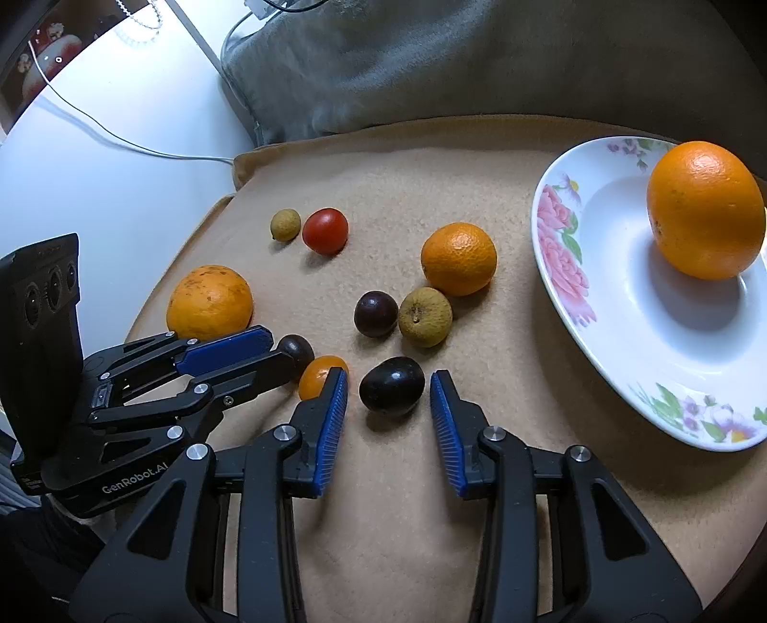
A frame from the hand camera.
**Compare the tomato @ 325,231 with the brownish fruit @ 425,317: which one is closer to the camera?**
The brownish fruit is nearer the lens.

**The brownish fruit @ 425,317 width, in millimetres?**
I'd estimate 25mm.

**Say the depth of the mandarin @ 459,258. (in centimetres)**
That's 12.3cm.

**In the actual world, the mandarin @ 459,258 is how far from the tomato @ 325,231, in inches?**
~4.1in

